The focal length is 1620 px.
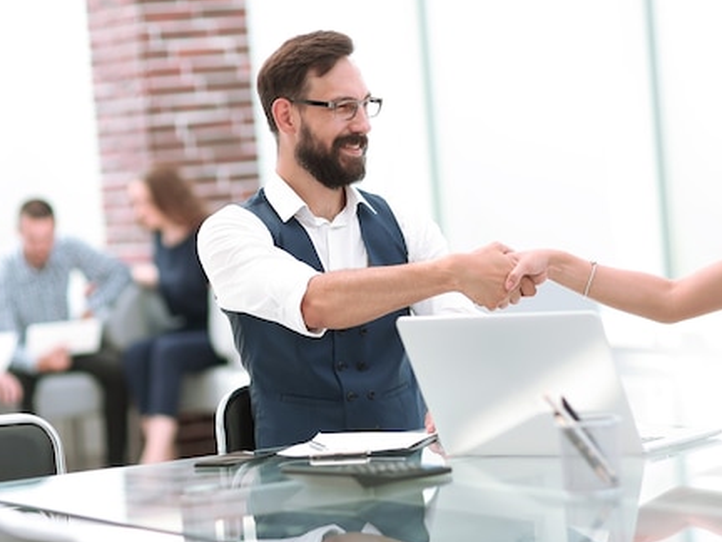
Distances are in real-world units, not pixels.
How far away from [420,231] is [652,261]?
2.75 metres

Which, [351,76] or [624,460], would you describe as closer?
[624,460]

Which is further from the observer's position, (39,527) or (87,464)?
(87,464)

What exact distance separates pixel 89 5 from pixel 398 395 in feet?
16.3

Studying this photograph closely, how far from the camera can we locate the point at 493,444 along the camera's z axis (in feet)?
8.22

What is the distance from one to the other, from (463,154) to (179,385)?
5.53ft

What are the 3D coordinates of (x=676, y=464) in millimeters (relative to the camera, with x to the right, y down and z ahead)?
(458, 281, 2341)

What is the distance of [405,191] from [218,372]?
3.96 ft

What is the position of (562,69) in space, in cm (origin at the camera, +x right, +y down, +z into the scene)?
(81, -81, 651)

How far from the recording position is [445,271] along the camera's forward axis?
299 cm

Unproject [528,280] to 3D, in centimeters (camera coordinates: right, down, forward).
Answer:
(32, 2, 311)

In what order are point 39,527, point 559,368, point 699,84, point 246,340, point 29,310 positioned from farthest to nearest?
point 29,310, point 699,84, point 246,340, point 559,368, point 39,527

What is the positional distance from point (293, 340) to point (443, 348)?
79 cm

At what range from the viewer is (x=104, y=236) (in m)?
7.78

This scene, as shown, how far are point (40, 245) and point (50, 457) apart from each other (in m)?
4.42

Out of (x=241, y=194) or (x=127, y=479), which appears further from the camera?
(x=241, y=194)

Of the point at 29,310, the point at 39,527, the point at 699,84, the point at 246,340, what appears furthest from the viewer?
the point at 29,310

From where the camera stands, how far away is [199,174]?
24.9 ft

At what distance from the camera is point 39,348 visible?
7287 mm

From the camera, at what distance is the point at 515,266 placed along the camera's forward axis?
10.1ft

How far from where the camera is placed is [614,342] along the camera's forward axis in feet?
20.3

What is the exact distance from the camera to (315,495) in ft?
7.42

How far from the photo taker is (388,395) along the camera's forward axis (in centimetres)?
321
